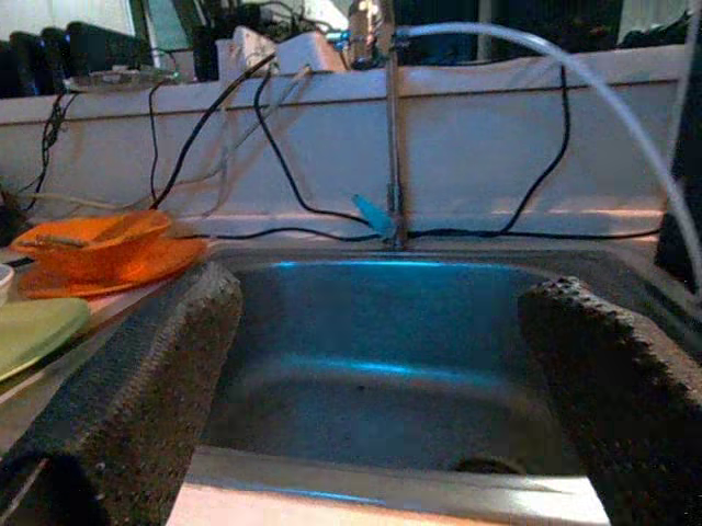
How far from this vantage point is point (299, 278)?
0.580m

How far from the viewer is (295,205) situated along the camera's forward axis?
65.6 centimetres

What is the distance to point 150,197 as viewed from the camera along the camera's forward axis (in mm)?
685

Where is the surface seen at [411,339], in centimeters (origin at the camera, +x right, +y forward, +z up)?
(8.1, 56.9, -10.6)

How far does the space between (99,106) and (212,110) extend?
0.200 metres

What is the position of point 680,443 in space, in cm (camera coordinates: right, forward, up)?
(4.6, 6.0, -2.6)

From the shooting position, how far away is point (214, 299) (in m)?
0.087

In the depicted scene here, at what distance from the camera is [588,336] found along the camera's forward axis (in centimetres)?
7.9

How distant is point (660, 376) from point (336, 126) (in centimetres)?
56.3

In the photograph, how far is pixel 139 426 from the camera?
6.1cm

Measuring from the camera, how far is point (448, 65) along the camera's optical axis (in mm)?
531

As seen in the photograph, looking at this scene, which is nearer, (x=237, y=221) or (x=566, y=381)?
(x=566, y=381)

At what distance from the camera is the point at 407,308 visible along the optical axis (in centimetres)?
56.0

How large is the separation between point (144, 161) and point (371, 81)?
366 mm

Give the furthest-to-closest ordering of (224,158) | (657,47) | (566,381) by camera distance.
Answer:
(224,158)
(657,47)
(566,381)

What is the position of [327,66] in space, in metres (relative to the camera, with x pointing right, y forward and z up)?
(-0.027, 0.552, 0.239)

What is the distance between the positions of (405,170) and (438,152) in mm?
49

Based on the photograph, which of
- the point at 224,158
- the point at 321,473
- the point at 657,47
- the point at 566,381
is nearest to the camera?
the point at 566,381

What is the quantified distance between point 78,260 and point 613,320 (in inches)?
21.55

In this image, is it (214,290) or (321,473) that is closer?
(214,290)

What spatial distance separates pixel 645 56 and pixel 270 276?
509mm

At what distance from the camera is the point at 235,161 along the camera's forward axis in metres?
0.641

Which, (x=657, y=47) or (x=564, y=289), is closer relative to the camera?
(x=564, y=289)
